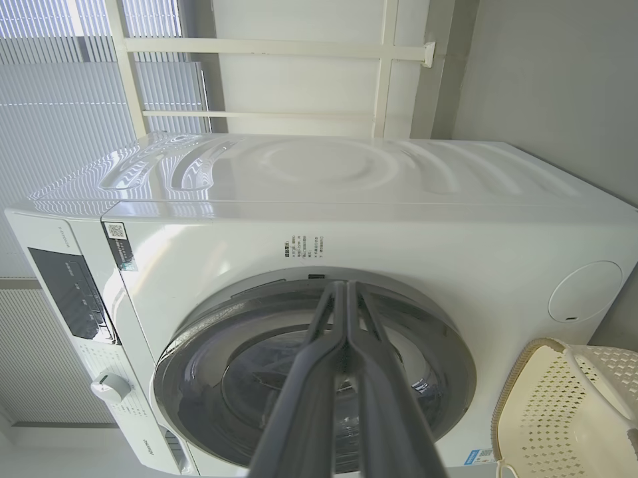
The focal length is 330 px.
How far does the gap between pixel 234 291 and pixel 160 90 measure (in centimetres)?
90.0

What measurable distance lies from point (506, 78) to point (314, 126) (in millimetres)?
582

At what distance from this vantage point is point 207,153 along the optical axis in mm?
512

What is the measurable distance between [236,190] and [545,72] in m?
0.665

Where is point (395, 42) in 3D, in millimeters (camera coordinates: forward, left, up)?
(1009, -241, 626)

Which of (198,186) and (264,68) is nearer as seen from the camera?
(198,186)

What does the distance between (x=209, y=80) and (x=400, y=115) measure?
2.133 ft

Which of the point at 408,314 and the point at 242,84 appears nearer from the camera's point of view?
the point at 408,314

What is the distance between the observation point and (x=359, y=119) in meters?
1.104

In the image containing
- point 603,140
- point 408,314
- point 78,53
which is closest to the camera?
point 408,314

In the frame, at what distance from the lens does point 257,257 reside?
36.4 centimetres

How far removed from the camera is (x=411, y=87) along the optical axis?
1.113 meters

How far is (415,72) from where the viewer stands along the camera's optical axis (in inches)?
43.00

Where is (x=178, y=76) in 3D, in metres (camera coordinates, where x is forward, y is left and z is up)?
(0.978, 0.419, 0.485)

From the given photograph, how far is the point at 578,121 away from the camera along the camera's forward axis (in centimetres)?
54.0

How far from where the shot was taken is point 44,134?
39.66 inches

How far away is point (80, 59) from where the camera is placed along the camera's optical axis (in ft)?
3.012

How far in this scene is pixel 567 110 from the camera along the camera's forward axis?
0.566 m

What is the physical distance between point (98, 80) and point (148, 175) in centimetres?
74.9

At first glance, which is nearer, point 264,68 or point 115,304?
point 115,304

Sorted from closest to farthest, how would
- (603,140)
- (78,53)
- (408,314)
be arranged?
(408,314), (603,140), (78,53)

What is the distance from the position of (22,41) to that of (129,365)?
101.7 centimetres

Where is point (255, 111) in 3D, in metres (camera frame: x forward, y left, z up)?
(1.077, 0.208, 0.421)
